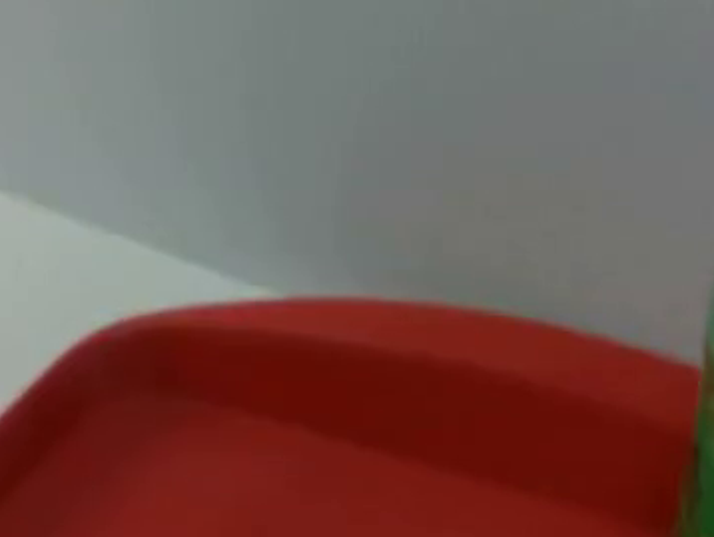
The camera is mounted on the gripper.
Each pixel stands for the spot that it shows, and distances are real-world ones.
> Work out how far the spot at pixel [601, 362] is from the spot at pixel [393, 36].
94 mm or so.
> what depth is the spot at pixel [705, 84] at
Estimated at 259 mm.
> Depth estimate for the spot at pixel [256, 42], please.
Maybe 324 mm.
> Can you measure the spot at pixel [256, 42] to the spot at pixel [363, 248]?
Just about 63 mm.
